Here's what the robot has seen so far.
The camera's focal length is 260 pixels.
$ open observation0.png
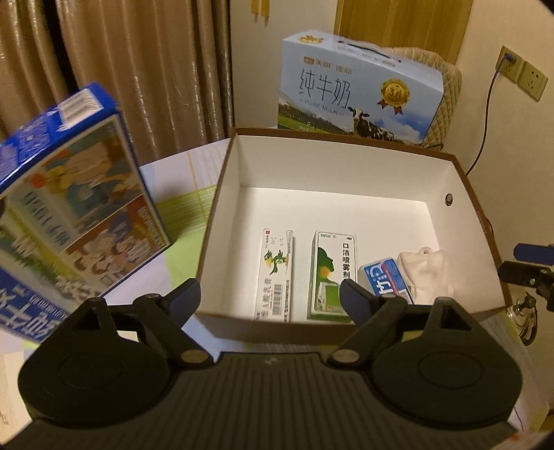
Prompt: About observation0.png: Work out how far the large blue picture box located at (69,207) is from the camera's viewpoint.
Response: ~183 mm.

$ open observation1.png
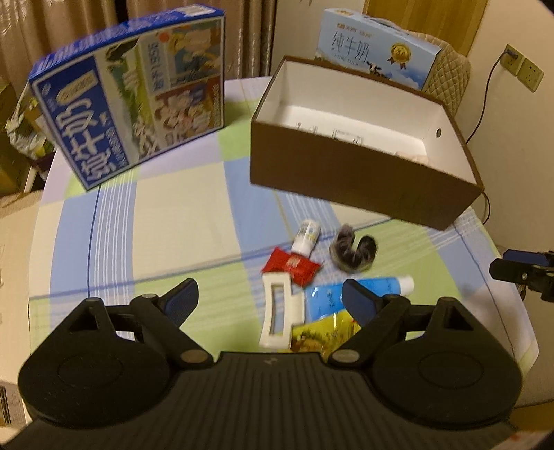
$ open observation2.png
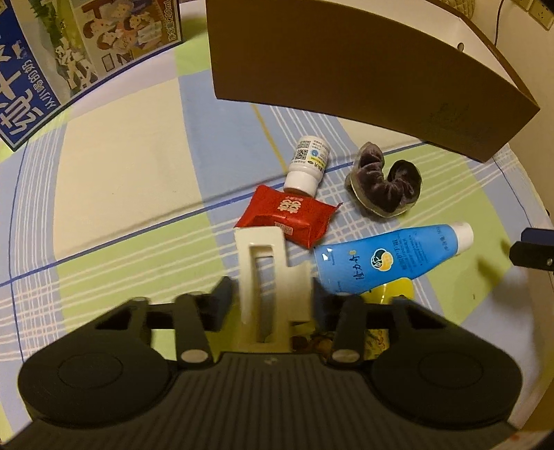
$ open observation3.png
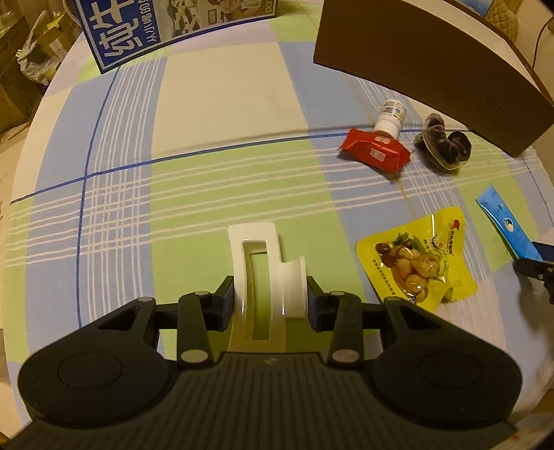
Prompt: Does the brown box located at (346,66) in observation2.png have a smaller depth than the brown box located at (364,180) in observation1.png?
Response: Yes.

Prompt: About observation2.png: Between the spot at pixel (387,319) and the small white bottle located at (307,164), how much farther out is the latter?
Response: ~101 mm.

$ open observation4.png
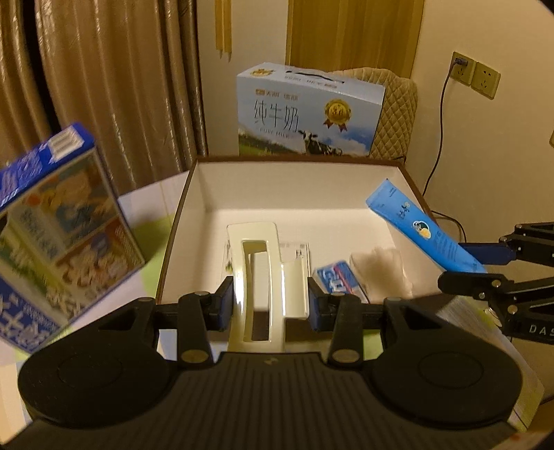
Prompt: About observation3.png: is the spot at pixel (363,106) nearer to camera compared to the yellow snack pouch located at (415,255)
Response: No.

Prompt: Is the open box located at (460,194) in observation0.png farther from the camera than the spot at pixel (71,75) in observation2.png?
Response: Yes.

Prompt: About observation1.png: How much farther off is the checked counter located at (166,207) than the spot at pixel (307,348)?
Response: ~93 mm.

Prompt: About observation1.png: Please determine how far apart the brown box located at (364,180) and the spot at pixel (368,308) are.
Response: ~251 mm.

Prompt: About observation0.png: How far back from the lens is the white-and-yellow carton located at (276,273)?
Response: ~304 mm.

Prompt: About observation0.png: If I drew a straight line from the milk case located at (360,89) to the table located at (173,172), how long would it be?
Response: ~344 mm.

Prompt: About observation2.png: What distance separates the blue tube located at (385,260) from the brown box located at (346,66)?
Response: ~158 mm.

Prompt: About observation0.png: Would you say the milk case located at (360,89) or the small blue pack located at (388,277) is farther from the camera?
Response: The milk case.

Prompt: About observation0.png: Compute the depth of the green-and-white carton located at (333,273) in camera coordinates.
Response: ~301 mm.

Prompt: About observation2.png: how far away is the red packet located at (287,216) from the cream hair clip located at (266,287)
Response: ~47 mm.

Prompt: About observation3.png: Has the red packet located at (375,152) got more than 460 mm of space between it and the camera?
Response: No.

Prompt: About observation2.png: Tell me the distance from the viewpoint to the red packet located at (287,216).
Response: ~167 mm.

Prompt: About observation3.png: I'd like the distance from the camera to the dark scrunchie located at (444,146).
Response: ~194 mm.

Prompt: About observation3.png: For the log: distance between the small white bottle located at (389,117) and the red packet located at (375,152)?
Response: ~50 mm.

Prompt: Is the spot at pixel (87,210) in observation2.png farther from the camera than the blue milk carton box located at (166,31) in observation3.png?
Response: No.

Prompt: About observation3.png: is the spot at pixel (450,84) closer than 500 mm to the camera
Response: Yes.

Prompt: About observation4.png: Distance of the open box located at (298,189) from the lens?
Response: ~428 mm.

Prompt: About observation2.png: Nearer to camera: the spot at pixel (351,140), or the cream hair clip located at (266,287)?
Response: The cream hair clip located at (266,287).

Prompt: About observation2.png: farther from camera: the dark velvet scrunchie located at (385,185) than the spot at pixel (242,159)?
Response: No.

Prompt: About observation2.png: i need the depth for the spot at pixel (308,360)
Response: ~60 mm.

